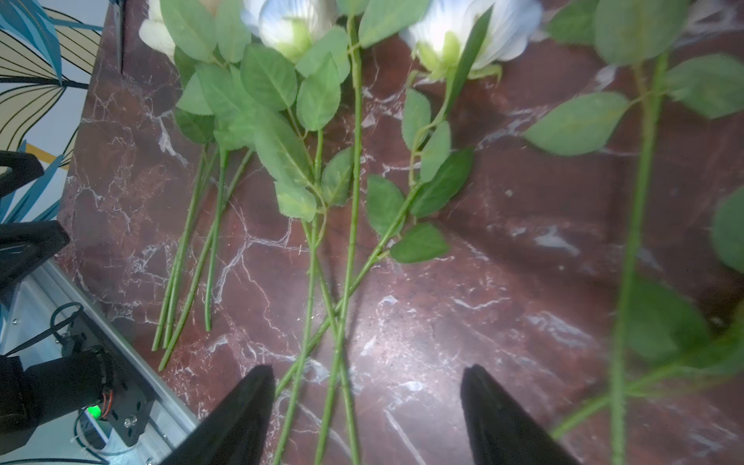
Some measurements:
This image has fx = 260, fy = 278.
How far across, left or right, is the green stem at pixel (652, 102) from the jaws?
16.1 centimetres right or so.
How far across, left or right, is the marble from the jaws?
9.9 centimetres right or so.
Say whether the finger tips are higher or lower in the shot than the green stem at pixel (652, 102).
The finger tips are lower in the shot.
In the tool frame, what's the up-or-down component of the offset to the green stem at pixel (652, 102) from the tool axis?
Estimate: 8.2 centimetres up.
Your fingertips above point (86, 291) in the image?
No.
